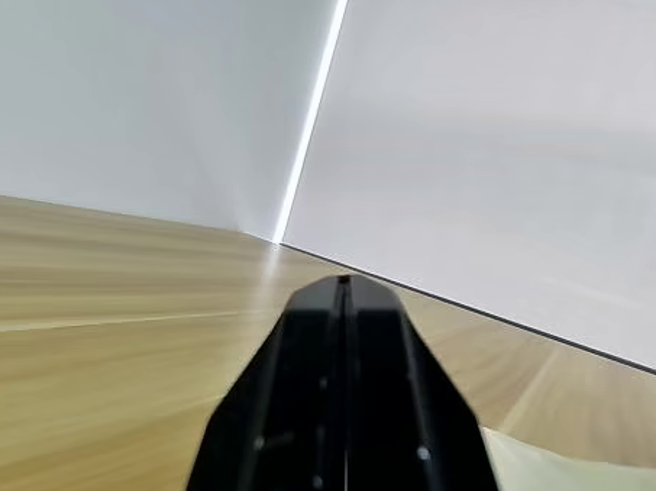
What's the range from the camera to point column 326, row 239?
It's 950 mm away.
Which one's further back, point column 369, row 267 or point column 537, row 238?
Point column 369, row 267.
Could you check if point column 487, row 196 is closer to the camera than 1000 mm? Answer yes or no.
Yes.
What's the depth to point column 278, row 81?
Estimated at 903 mm.
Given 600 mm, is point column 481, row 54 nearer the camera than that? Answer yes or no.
No.
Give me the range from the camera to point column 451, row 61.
I'd say 848 mm.
